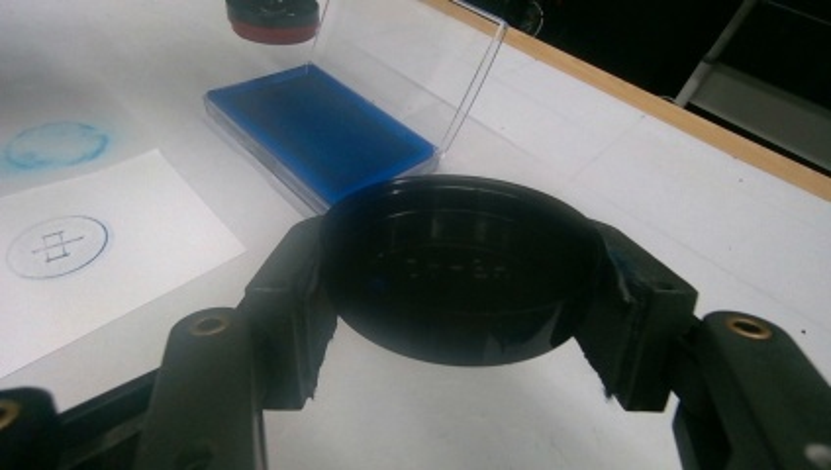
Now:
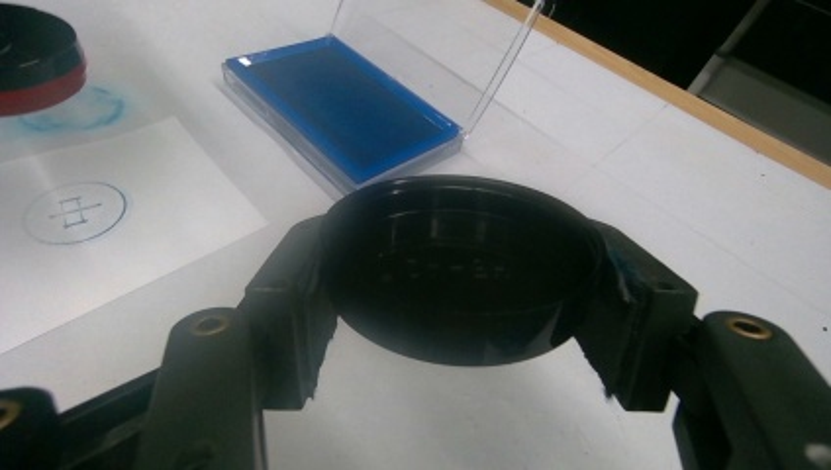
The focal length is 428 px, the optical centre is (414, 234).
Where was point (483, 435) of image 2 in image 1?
[457, 451]
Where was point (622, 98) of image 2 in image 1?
[599, 111]
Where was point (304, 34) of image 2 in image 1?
[286, 63]
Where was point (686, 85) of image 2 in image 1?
[675, 93]
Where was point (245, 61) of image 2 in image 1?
[227, 92]
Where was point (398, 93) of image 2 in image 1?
[375, 116]
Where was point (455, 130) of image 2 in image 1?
[431, 149]
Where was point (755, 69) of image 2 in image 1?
[743, 74]
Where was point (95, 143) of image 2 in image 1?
[79, 178]
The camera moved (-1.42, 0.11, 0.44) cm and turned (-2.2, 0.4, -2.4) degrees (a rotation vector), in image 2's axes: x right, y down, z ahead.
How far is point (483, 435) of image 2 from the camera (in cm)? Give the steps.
In image 1: (457, 451)
Lens distortion: small
Corrected for the turn = (457, 451) rotated by (2.2, -0.4, 2.4) degrees = (445, 432)
Parallax in x = 445 − 483 = -38 px
Pixels from centre = 445 − 414 = 31 px
Depth = (focal length × move right − pixels from centre × move ahead) ÷ parallax = (428 × (-1.42) − 31 × 0.44) ÷ (-38) = (-607.76 − 13.64) ÷ (-38) = -621.4 ÷ (-38) = 16.4 cm
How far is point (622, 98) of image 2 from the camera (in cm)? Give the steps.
In image 1: (599, 111)
Lens distortion: small
Corrected for the turn = (599, 111) rotated by (2.2, -0.4, 2.4) degrees = (603, 101)
Parallax in x = 603 − 622 = -19 px
Pixels from centre = 603 − 414 = 189 px
Depth = (focal length × move right − pixels from centre × move ahead) ÷ parallax = (428 × (-1.42) − 189 × 0.44) ÷ (-19) = (-607.76 − 83.16) ÷ (-19) = -690.92 ÷ (-19) = 36.4 cm
